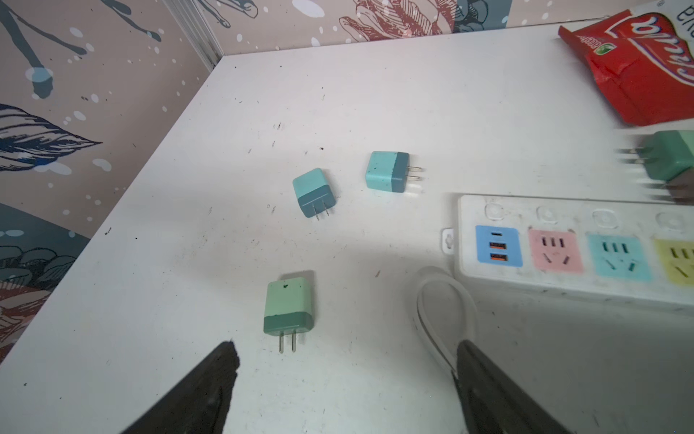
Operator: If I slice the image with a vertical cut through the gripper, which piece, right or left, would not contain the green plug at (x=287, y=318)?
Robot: right
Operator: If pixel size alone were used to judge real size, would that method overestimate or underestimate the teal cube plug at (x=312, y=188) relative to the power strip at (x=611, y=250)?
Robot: underestimate
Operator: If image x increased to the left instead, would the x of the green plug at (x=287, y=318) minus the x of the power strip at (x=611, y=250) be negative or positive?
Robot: positive
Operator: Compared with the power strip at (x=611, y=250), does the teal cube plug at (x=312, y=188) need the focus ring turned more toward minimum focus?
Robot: no
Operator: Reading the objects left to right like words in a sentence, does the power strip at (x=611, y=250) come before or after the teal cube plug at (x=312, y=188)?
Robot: after
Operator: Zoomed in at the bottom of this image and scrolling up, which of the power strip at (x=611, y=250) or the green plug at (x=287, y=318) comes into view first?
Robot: the green plug
